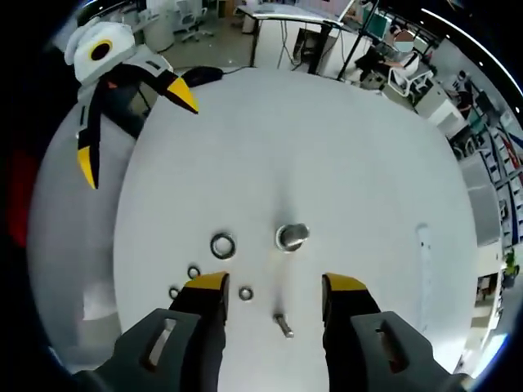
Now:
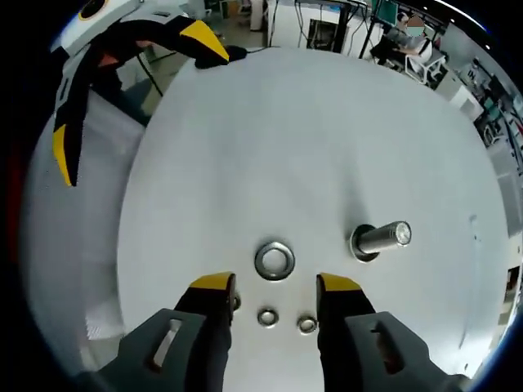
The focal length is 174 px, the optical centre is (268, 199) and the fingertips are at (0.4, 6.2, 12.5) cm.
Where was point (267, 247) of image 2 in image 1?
[219, 236]
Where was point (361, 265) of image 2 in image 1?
[285, 254]
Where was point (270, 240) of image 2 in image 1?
[221, 231]
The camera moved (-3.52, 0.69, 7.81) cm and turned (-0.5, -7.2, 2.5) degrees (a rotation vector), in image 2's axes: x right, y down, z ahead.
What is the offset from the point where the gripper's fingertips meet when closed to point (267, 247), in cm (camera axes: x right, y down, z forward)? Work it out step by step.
Same point in image 1: (219, 236)
Lens distortion: too large to triangulate
Depth ~ 15.3 cm
Right of the camera = (x - centre x) * depth / focal length = (267 - 268) * 15.3 / 174 = -0.1 cm
Down from the camera = (y - centre y) * depth / focal length = (247 - 199) * 15.3 / 174 = 4.2 cm
From the fingertips = (right, down, depth) - fingertips = (-0.1, 4.2, 15.3) - (0.4, 6.2, 12.5) = (-0.5, -2.0, 2.8) cm
Between the fingers? no
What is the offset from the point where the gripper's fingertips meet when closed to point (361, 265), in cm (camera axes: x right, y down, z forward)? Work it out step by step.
Same point in image 1: (285, 254)
Lens distortion: too large to triangulate
Depth ~ 14.5 cm
Right of the camera ~ 9.2 cm
Down from the camera ~ 6.6 cm
From the fingertips = (right, down, depth) - fingertips = (9.2, 6.6, 14.5) - (0.4, 6.2, 12.5) = (8.8, 0.4, 2.0) cm
Between the fingers? no
